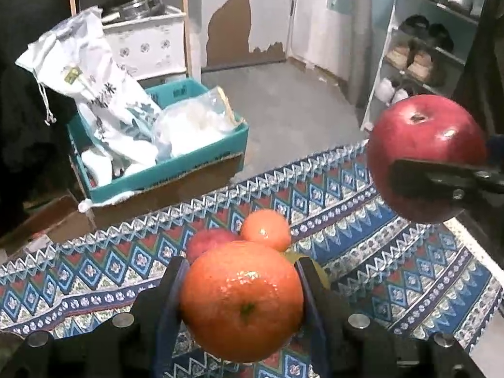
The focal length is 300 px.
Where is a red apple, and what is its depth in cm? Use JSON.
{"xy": [204, 239], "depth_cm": 33.3}
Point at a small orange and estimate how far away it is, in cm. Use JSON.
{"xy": [266, 226], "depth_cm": 36.8}
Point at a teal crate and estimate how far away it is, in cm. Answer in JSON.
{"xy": [169, 93], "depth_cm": 73.7}
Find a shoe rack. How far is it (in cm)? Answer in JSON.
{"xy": [448, 65], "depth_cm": 87.2}
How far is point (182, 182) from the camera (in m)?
0.592
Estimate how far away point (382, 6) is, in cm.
115.3
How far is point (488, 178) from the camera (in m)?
0.081
